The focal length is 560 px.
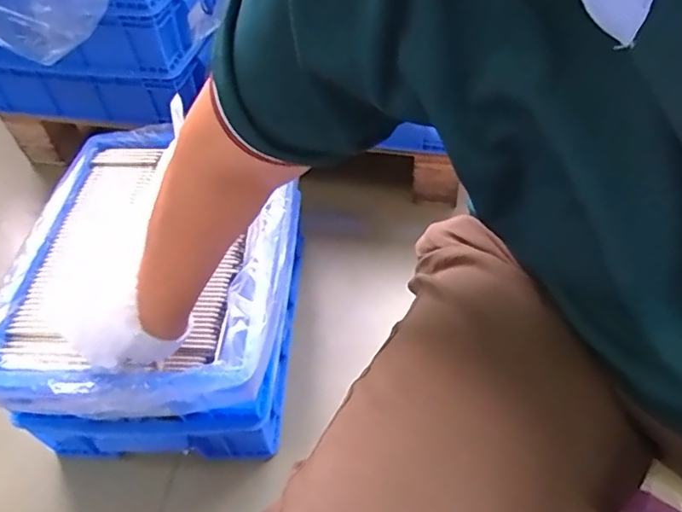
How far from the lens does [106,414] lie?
1.940ft

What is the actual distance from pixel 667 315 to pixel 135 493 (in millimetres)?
687

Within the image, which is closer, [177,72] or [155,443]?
[155,443]

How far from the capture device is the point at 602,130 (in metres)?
0.181

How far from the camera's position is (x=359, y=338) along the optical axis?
3.144ft

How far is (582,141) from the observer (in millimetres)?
190

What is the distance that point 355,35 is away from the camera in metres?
0.231

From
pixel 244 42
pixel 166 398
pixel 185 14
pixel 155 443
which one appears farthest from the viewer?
pixel 185 14

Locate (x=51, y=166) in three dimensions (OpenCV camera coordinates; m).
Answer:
(-0.557, -0.172, 1.118)

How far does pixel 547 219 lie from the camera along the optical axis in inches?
9.77

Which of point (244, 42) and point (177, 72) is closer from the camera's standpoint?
point (244, 42)

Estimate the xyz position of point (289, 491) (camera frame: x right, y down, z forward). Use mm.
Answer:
(-24, 113, 271)

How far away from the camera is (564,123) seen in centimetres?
19.4

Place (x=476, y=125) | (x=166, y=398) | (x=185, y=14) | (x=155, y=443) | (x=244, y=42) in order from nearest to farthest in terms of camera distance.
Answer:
(x=476, y=125) → (x=244, y=42) → (x=166, y=398) → (x=155, y=443) → (x=185, y=14)

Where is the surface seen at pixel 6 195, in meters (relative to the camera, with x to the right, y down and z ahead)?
(-0.617, -0.111, 1.077)

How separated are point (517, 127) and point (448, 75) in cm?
3.4

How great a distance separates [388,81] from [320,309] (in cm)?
77.1

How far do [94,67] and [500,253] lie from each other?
2.634 feet

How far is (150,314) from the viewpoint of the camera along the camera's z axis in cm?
49.9

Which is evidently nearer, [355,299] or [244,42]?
[244,42]

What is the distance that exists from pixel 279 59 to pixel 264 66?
0.013 metres

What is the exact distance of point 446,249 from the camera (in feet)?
1.375

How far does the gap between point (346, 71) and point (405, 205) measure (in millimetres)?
770
